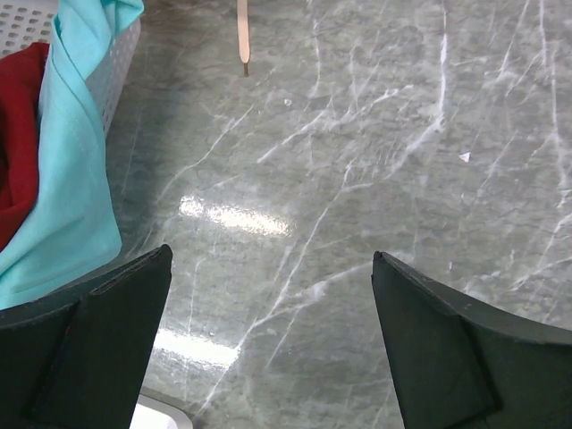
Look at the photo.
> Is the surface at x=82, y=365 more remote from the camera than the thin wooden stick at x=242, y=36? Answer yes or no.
No
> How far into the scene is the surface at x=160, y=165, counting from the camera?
0.332 meters
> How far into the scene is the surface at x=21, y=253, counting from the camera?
0.204 meters
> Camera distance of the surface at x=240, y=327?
0.311 meters
